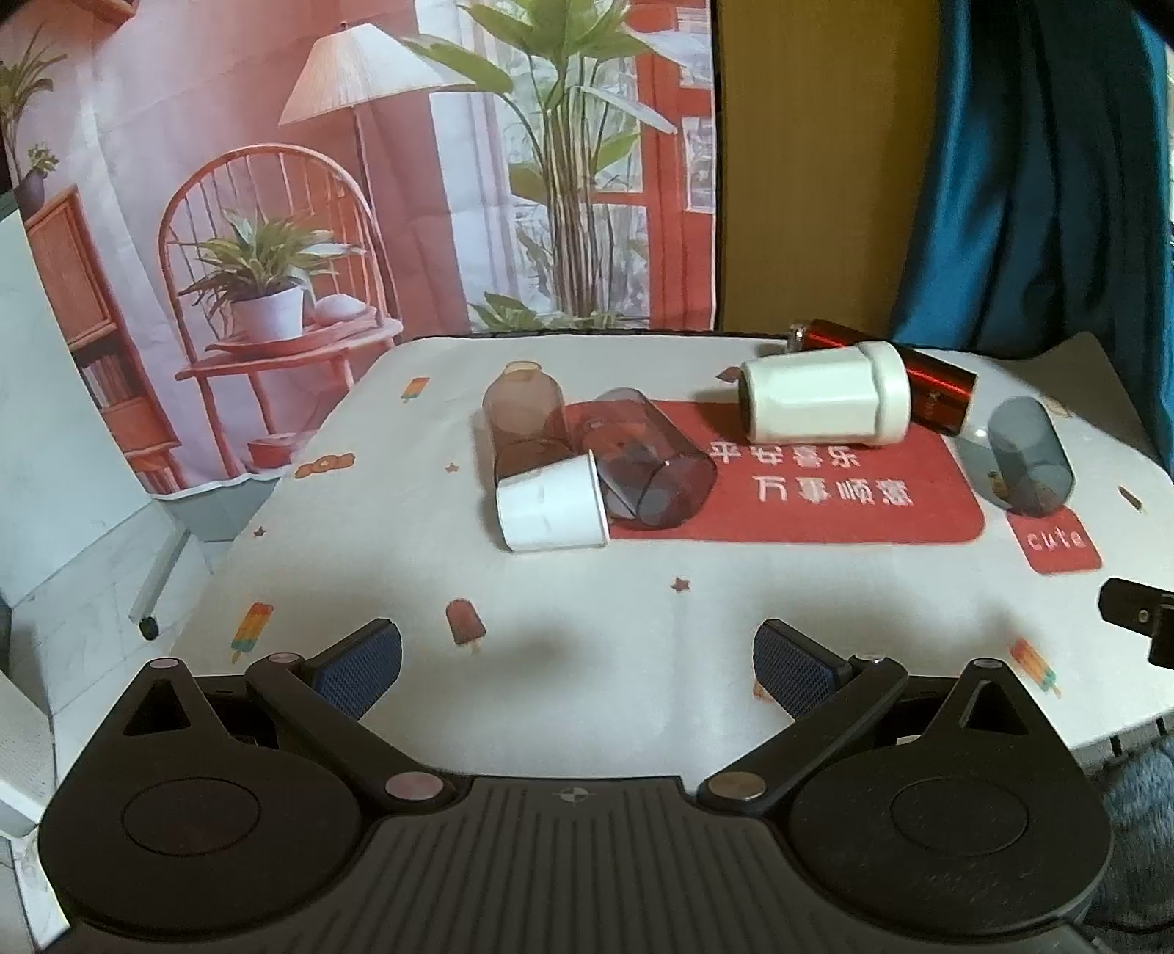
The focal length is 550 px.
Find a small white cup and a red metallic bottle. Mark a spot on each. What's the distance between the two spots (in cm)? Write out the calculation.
Small white cup: pixel (548, 508), depth ≈ 34.5 cm
Red metallic bottle: pixel (939, 385), depth ≈ 42.0 cm
Difference across the image ≈ 36.9 cm
Depth difference = 42.0 - 34.5 = 7.5 cm
Straight-line distance = √(difference across the image² + depth difference²) = √(36.9² + 7.5²) = 37.7 cm
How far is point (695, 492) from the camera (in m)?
0.375
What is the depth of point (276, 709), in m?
0.073
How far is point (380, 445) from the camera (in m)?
0.494
